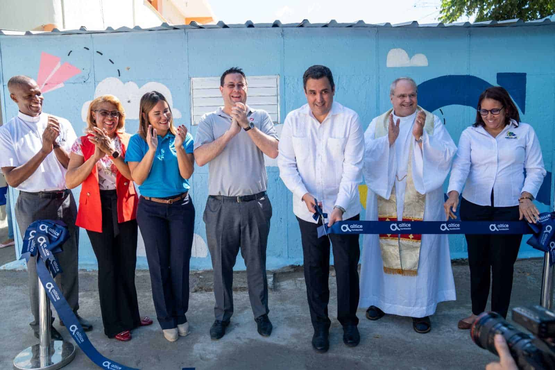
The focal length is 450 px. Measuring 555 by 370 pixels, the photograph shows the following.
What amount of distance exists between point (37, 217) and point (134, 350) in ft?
4.14

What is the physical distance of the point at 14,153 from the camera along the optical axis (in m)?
3.42

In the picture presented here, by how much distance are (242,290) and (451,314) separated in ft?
6.61

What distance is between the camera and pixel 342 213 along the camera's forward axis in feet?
10.5

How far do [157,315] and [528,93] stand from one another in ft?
15.2

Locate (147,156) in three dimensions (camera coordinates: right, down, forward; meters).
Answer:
(-0.94, -0.21, 3.23)

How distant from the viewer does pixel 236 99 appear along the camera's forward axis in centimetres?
345

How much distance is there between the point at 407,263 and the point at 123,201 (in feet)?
7.49

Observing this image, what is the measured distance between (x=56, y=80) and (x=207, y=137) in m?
2.88

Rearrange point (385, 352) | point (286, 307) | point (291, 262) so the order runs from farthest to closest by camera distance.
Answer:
point (291, 262)
point (286, 307)
point (385, 352)

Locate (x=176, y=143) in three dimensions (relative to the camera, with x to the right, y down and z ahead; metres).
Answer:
(-0.73, -0.30, 3.26)

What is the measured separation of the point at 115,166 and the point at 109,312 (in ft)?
3.73

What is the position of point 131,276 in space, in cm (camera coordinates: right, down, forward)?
(-116, 73, 359)

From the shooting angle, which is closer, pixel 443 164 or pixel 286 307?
pixel 443 164

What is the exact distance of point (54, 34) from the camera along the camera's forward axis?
512cm

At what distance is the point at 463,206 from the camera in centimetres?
360

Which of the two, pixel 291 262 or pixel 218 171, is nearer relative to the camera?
pixel 218 171

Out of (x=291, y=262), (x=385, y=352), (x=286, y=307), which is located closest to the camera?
(x=385, y=352)

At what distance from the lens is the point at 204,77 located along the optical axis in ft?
16.9

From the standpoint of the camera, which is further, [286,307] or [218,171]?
[286,307]

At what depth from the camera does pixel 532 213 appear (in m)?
3.16

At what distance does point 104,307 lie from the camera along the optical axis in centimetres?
351

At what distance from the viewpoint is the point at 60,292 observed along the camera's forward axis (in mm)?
3121
